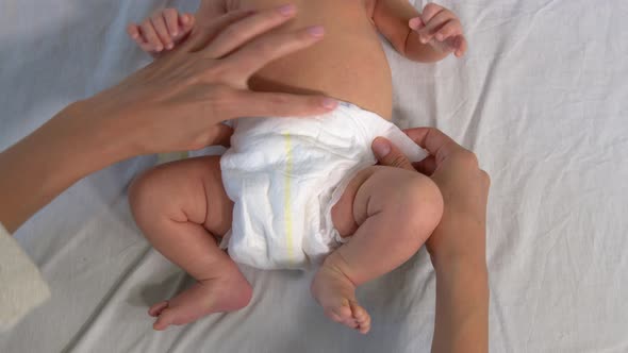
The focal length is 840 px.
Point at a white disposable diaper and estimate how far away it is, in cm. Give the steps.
Location: (297, 182)
Edges: (229, 252), (365, 112)
Size in the image = sqrt((365 - 229)**2 + (252 - 112)**2) = 195 px
True size ~ 14.5 cm
Depth = focal length * true size / size in the image = 840 * 14.5 / 195 = 62.5 cm
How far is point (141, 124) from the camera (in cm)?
58.1
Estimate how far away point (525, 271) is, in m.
0.652
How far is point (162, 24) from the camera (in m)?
0.634
